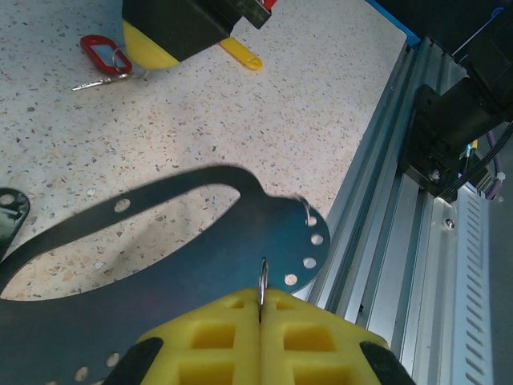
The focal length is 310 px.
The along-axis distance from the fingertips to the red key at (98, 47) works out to 17.4 cm.
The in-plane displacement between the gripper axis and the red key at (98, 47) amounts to 11.7 cm left and 6.4 cm up.
